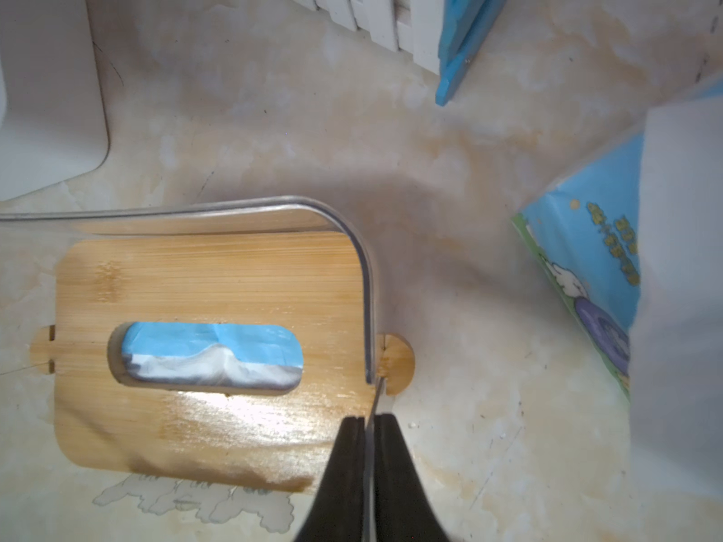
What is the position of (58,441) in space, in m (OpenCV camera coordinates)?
(-0.154, 0.081, 0.158)

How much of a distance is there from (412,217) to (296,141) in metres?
0.094

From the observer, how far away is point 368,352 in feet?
0.407

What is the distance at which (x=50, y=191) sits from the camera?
0.248 metres

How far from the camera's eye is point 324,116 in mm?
204

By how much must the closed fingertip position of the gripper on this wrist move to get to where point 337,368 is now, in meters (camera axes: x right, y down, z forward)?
(-0.012, -0.010, 0.035)

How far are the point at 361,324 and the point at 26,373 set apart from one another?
0.304 meters

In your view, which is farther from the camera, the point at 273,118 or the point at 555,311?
the point at 273,118

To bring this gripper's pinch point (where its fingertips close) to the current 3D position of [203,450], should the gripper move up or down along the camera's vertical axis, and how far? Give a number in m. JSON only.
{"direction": "down", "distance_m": 0.029}

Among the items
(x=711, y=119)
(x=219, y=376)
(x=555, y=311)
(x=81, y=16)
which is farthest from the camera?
(x=81, y=16)

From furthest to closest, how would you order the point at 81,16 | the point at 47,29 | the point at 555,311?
the point at 81,16
the point at 47,29
the point at 555,311

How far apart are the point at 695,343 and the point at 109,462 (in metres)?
0.253

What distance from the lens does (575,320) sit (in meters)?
0.176

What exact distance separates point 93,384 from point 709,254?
258 mm

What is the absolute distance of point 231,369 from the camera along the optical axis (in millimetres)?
147

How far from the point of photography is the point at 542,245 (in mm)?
160

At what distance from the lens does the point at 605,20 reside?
173 mm

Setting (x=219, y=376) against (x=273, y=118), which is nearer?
(x=219, y=376)

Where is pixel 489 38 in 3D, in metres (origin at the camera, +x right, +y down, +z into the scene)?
(0.079, -0.134, 0.184)

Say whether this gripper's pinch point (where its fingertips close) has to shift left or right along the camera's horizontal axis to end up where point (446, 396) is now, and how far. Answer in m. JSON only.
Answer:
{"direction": "right", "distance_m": 0.051}

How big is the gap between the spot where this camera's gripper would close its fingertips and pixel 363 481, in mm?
21

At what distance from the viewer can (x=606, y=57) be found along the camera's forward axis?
173 millimetres

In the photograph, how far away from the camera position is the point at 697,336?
100 mm

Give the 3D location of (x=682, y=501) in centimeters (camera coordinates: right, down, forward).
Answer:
(17.6, 11.8, 16.5)

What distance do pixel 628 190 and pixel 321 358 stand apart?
0.459ft

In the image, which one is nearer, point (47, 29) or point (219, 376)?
point (219, 376)

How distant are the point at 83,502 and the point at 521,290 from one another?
1.154ft
